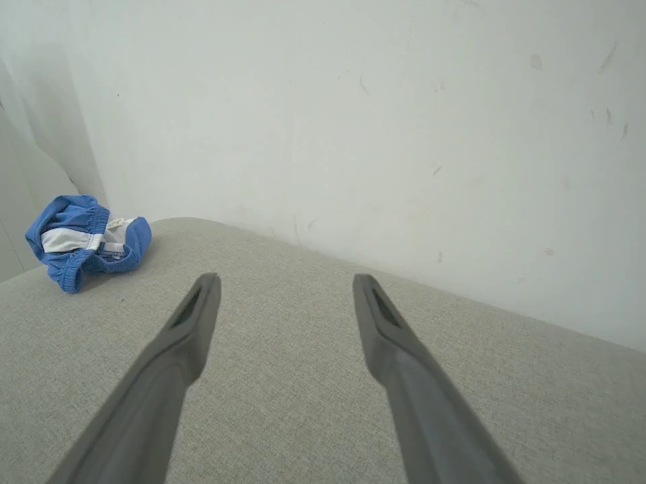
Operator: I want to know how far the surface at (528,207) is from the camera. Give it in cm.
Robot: Looks like 42.9 centimetres.
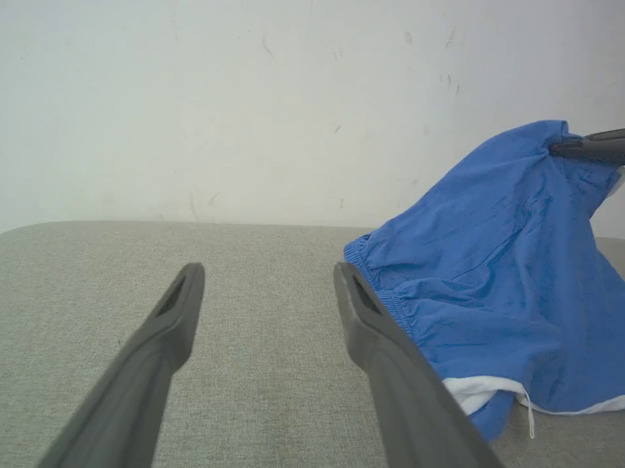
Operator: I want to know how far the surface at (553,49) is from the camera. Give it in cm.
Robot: Looks like 50.3 centimetres.
